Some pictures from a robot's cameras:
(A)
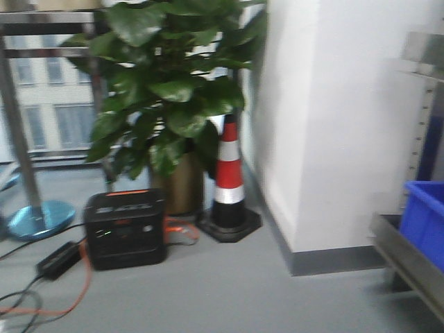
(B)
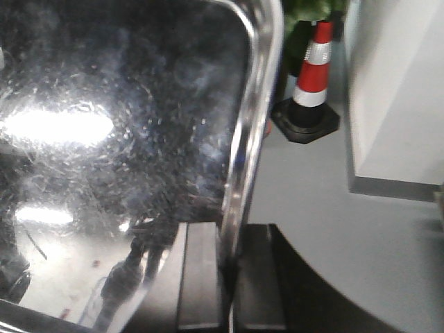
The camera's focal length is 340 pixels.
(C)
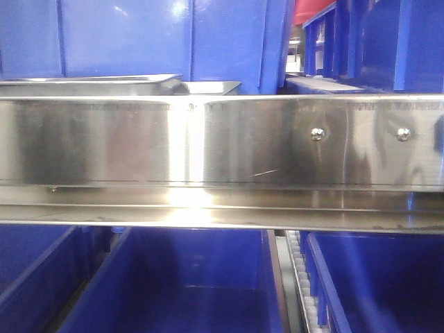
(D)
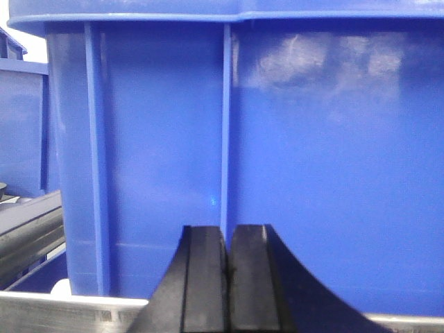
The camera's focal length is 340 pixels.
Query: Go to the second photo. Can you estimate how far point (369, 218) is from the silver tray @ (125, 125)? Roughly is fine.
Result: ~49 inches
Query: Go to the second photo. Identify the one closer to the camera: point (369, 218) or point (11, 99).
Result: point (11, 99)
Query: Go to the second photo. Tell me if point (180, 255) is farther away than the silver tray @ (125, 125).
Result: no
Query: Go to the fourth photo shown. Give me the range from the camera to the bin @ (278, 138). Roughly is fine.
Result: ~7 inches
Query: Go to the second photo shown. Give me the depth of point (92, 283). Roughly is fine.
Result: ~6 inches
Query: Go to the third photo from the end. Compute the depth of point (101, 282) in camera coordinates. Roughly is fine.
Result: ~6 inches
